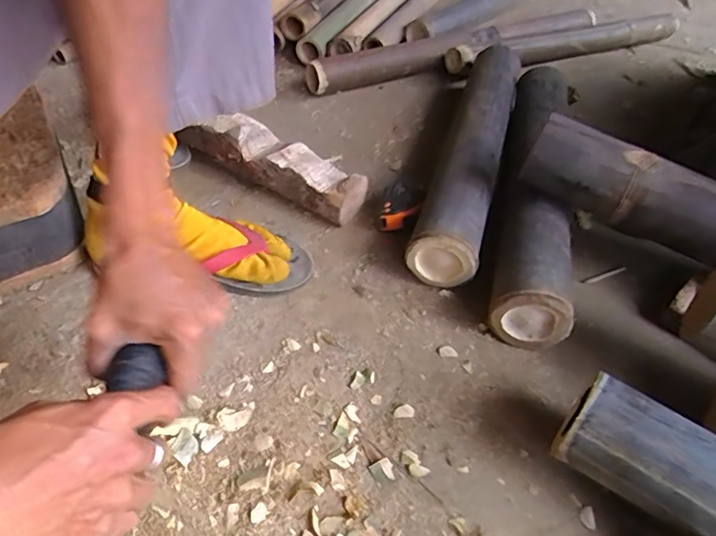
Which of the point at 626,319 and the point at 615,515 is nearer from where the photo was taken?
the point at 615,515

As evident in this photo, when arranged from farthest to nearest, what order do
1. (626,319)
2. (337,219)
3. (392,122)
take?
(392,122) → (337,219) → (626,319)

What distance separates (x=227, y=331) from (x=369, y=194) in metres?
0.285

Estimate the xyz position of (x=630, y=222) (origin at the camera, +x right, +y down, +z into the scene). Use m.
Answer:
(0.288, -0.049, 0.551)

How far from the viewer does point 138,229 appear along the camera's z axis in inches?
13.06

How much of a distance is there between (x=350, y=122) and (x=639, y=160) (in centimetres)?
45.1

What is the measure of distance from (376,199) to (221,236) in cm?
21.4

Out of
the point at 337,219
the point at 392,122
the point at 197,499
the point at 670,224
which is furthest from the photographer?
the point at 392,122

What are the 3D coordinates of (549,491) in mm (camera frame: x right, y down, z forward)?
(162, 190, 441)

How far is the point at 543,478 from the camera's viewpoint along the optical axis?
0.449m

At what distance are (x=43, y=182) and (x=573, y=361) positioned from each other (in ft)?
1.838

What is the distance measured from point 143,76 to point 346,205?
343 mm

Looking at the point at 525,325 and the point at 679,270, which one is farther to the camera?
the point at 679,270

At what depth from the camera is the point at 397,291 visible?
1.956 ft

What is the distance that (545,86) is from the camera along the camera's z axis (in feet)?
2.625

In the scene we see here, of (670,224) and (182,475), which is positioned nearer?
(182,475)

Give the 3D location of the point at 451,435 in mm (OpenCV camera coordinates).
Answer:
(85, 152, 473)

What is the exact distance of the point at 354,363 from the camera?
1.712 ft

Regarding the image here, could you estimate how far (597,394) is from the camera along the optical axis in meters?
0.407

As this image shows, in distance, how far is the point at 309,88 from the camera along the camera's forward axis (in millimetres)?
876

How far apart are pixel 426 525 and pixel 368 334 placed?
0.634 feet

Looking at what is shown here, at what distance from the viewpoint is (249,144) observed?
681mm

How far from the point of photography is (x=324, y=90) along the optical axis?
0.852m
